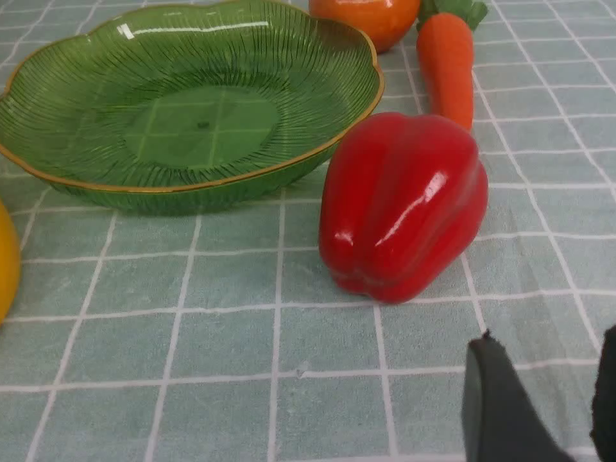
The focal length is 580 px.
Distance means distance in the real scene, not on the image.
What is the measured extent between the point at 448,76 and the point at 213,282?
0.699 feet

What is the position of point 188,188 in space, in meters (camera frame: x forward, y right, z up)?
(0.298, -0.061, 0.022)

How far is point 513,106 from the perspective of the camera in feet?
1.339

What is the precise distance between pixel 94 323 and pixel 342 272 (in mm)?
124

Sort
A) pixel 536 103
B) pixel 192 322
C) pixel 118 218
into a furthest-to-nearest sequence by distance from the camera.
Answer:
pixel 536 103, pixel 118 218, pixel 192 322

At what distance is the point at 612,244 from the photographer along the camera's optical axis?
30.2 centimetres

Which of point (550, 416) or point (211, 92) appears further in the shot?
point (211, 92)

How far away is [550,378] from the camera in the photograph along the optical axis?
24.4cm

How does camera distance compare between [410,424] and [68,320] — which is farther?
[68,320]

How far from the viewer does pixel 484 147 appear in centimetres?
37.3

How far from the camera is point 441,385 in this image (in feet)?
0.803

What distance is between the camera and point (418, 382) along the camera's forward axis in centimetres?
24.6

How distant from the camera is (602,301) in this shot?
0.274m

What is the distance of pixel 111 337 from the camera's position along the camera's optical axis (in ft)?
0.906

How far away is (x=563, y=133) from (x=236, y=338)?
255 millimetres

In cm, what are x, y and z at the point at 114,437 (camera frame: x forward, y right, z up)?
(23.8, -7.8, -8.4)

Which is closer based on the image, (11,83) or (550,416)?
(550,416)

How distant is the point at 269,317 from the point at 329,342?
0.032m

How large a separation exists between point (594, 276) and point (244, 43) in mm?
313

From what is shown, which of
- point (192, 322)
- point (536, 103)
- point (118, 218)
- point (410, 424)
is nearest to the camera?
point (410, 424)

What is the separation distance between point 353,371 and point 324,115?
0.208 meters

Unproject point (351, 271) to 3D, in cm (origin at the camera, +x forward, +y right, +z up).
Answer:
(25.6, 1.9, -1.8)

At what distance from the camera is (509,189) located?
33.9 centimetres
